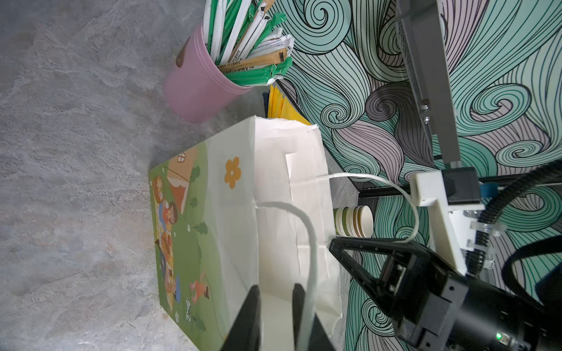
1. Quick one: fingertip distance to the paper bag @ <203, 225>, in m? Roughly is fine.
About 0.13 metres
